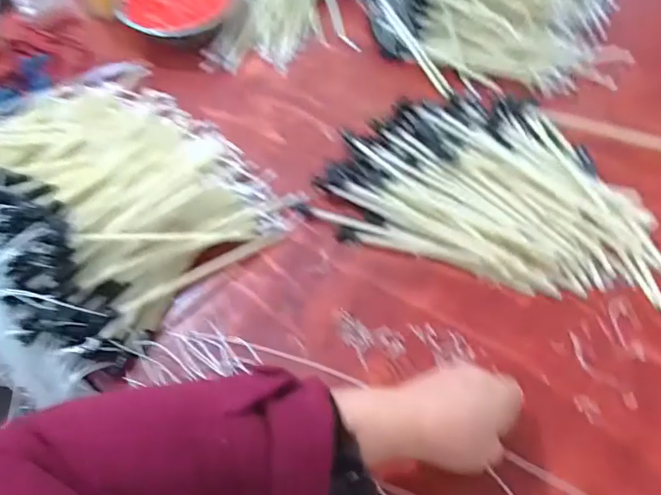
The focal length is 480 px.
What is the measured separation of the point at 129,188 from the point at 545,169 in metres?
0.416

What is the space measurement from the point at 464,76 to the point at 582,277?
30.8 cm

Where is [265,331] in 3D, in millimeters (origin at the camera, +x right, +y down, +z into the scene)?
(-61, 79, 446)

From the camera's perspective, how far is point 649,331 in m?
0.443

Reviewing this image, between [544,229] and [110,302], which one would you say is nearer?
[110,302]

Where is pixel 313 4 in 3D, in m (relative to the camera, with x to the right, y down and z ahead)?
(-0.025, -0.342, 0.710)

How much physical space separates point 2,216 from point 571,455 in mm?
516

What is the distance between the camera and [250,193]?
0.518 meters

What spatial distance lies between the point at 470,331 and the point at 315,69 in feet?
1.319

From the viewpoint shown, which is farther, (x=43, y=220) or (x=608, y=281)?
(x=608, y=281)

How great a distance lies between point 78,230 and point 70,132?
0.553 feet

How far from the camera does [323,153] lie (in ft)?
1.883

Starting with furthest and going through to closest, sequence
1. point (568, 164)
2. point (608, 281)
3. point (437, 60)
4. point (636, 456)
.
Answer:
point (437, 60)
point (568, 164)
point (608, 281)
point (636, 456)

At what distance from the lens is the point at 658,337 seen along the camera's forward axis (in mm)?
440

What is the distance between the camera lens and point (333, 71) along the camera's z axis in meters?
0.645

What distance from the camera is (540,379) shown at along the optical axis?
41.6 centimetres

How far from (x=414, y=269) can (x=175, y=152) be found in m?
0.269

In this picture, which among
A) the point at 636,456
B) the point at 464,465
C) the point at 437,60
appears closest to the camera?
the point at 464,465

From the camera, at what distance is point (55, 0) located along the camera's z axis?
72.8 centimetres

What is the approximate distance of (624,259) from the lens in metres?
0.476

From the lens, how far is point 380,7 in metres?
0.675

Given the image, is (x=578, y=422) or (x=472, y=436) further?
(x=578, y=422)

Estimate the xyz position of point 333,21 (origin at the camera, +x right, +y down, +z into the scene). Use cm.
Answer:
(0.3, -31.6, 70.5)
